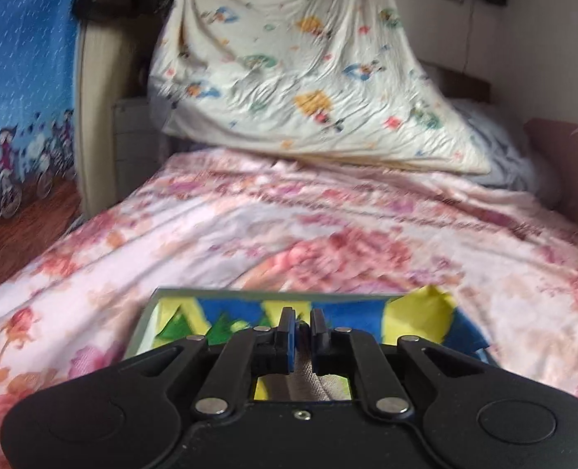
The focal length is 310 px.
The distance of the surface at (118, 147) from the surface at (309, 465) is about 62.7 inches.
Judging by eye, the surface at (457, 59) is 56.3 inches from the camera.
Between the surface at (309, 465) and the surface at (127, 241), the one that lies farther from the camera is the surface at (127, 241).
Looking at the surface at (118, 147) and the surface at (160, 276), what sits nearer the lens is the surface at (160, 276).
The depth of the surface at (263, 174) is 35.8 inches.
The scene depth at the surface at (462, 275) is 19.3 inches.
In the real scene, the surface at (462, 275) and the surface at (457, 59) are separated by 63.8 inches, point to point.
